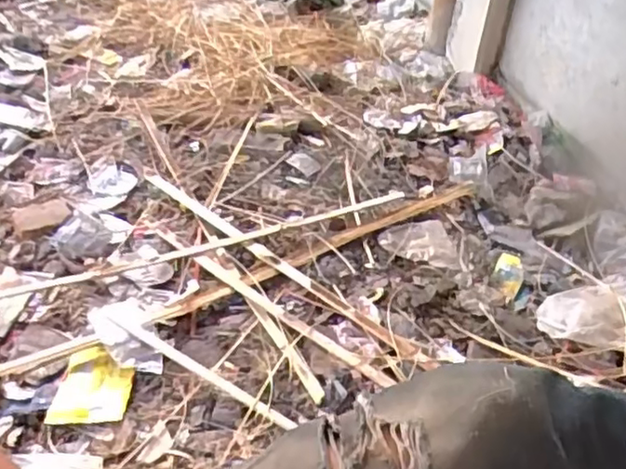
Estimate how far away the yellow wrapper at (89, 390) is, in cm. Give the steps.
Endpoints: (44, 423), (134, 370)
Physical size ≈ 15.2 cm
Size in the image = √((134 − 44)² + (423 − 370)²) = 104 px
Focal length ≈ 640 px
Distance = focal length × physical size ÷ size in the image = 640 × 15.2 ÷ 104 = 93.5 cm
